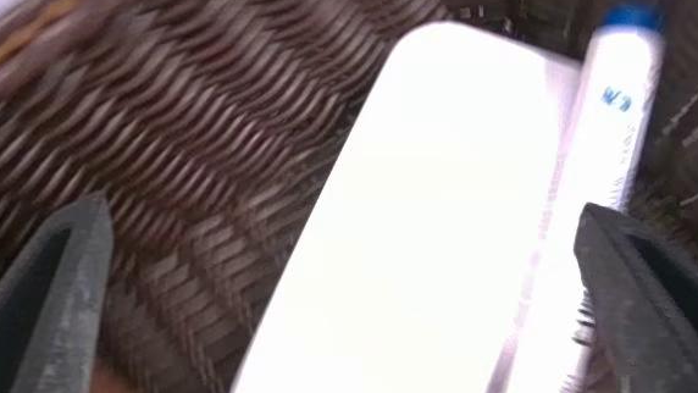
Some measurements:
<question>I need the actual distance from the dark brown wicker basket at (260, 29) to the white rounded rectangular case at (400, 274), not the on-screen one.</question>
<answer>7.4 cm.</answer>
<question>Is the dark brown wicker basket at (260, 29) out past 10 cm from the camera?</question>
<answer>Yes.</answer>
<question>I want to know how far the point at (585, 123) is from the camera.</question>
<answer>19.3 cm.</answer>
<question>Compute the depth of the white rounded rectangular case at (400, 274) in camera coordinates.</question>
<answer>19.8 cm.</answer>
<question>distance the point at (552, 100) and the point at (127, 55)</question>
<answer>10.5 cm.</answer>
